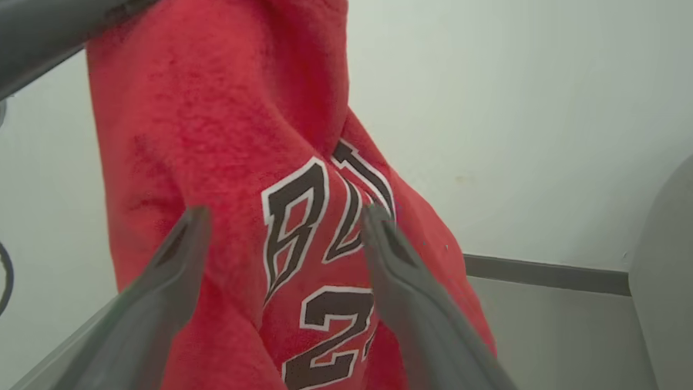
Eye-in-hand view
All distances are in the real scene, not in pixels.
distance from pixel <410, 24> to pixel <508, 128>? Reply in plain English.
roughly 214 mm
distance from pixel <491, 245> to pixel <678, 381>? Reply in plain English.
roughly 338 mm
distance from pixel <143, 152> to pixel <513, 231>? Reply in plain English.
roughly 676 mm
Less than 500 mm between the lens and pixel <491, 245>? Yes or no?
no
